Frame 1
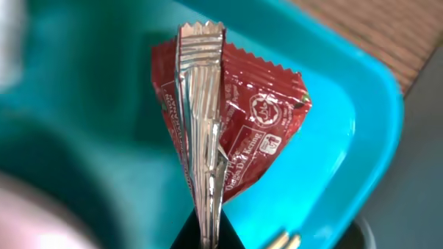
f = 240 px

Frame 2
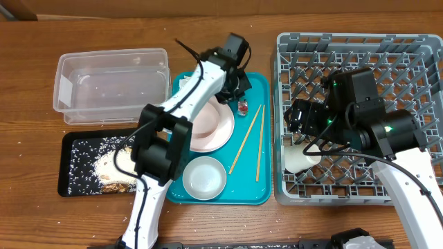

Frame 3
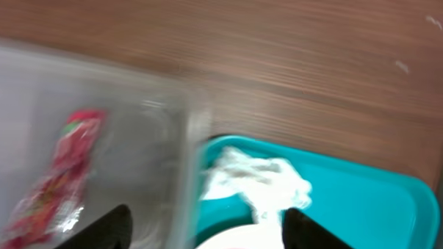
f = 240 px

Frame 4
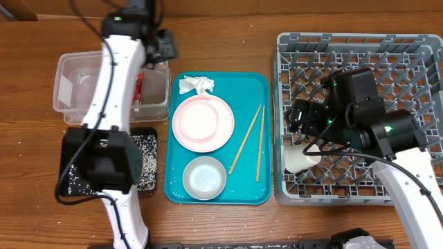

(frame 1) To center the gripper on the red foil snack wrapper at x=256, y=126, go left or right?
right
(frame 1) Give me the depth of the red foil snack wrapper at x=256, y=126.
about 8 cm
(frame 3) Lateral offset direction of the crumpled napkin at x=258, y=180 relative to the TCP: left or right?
right
